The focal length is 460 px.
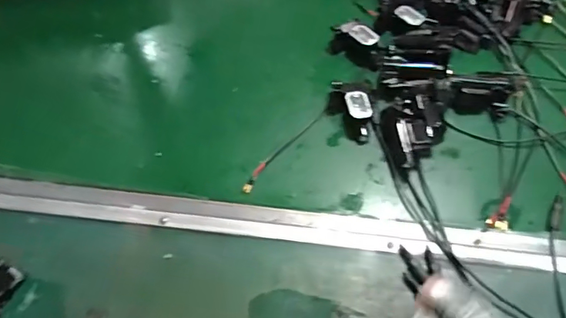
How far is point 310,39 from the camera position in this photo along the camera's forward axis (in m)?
0.69

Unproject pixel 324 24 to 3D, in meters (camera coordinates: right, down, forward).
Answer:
(0.066, -0.208, 0.708)

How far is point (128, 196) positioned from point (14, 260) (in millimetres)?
136

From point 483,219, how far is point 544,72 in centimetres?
26.1

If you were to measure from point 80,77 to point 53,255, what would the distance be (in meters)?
0.41

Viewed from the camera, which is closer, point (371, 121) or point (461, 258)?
point (461, 258)

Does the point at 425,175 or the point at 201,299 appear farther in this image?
the point at 425,175

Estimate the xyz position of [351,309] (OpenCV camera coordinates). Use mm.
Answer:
(71, 155, 481)

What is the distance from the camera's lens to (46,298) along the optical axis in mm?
520

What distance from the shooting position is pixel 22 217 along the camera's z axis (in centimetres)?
57.6

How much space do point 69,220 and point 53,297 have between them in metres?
0.09

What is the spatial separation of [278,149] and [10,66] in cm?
54.6

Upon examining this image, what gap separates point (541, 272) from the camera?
0.48 metres

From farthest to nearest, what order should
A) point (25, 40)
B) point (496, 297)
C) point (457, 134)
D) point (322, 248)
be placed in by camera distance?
point (25, 40)
point (457, 134)
point (322, 248)
point (496, 297)

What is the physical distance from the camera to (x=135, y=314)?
0.49 metres

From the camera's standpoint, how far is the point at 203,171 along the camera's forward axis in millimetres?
588

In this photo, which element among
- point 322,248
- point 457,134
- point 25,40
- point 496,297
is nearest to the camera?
point 496,297

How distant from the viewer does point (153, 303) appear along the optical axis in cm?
49.7

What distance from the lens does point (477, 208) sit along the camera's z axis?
53.1 centimetres

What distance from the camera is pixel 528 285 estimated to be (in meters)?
0.47

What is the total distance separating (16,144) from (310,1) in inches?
21.95

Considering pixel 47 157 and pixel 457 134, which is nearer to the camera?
pixel 457 134

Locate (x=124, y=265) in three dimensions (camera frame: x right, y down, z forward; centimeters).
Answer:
(-17.0, 11.5, 52.1)
